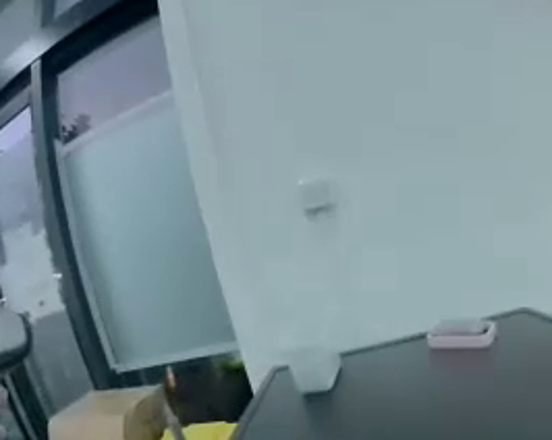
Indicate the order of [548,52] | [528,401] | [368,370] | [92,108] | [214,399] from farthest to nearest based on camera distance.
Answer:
[92,108] > [214,399] > [548,52] > [368,370] > [528,401]

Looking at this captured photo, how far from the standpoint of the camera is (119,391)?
123.4 centimetres

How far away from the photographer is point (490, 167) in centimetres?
83.4

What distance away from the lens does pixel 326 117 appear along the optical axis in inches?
37.63

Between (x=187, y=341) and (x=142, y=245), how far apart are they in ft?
1.613

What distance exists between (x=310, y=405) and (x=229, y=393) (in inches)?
42.92

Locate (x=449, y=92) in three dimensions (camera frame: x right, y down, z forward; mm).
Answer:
(512, -416, 875)

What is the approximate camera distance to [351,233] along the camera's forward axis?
3.024 feet

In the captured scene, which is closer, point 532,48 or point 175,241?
point 532,48

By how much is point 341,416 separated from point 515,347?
304mm

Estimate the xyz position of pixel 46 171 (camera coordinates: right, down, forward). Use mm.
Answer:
(-1161, -291, 1478)

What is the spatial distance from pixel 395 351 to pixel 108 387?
4.877 ft

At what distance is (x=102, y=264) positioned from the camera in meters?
1.487

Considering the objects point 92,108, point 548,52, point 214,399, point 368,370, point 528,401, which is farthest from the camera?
point 92,108

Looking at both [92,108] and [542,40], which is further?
[92,108]

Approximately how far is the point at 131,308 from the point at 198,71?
1081mm

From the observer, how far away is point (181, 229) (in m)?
1.394

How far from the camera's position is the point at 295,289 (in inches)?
37.46

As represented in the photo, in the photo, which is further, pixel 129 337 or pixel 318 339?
pixel 129 337

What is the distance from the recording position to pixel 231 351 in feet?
4.336

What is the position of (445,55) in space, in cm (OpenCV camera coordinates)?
(50.5, -54.6, 88.3)

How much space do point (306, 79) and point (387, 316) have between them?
780 mm

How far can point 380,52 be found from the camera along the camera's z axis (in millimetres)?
928
